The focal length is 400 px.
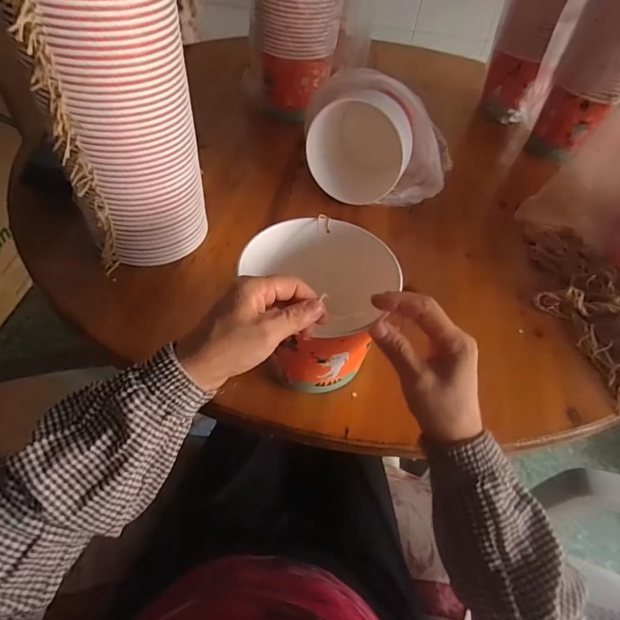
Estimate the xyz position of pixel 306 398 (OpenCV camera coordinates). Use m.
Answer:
(-0.004, 0.102, 0.461)

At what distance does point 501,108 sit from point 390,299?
893mm

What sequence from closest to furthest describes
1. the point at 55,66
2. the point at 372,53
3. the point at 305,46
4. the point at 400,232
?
1. the point at 55,66
2. the point at 400,232
3. the point at 305,46
4. the point at 372,53

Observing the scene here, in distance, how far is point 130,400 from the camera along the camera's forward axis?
261 mm

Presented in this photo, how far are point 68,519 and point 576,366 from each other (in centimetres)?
55.8

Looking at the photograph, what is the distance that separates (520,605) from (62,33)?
0.59 meters

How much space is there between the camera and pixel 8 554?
246 millimetres

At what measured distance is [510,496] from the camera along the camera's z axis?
0.29 metres

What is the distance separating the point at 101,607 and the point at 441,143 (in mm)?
893

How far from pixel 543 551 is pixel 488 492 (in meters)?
0.05

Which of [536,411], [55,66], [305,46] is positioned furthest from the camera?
[305,46]

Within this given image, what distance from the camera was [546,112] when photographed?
0.85 metres

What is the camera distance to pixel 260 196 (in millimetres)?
716

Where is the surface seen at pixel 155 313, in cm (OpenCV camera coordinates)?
(-21.1, 0.4, 54.6)

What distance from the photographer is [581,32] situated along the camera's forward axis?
735mm

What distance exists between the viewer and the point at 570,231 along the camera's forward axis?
0.66m

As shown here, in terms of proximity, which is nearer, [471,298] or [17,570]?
[17,570]

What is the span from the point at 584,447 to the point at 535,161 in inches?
34.92

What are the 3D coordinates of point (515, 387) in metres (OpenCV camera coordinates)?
(0.252, 0.096, 0.492)

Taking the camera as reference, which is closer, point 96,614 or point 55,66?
point 55,66

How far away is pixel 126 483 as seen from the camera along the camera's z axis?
26.4cm

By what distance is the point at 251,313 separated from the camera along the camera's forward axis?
291 mm

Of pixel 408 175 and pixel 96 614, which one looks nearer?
pixel 96 614
